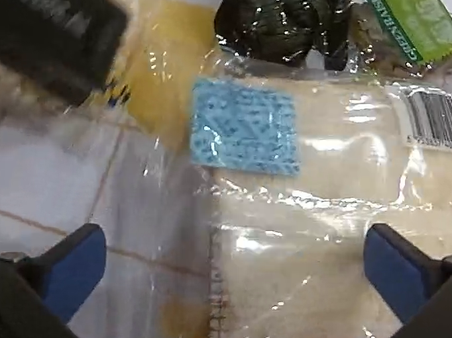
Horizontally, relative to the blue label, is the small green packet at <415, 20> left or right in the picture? Right.
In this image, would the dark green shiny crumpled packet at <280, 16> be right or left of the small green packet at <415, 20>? Left.
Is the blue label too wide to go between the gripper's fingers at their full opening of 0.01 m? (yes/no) Yes.
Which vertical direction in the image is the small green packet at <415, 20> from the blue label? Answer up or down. Up.
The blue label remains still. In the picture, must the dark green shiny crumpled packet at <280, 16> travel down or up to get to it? Down.
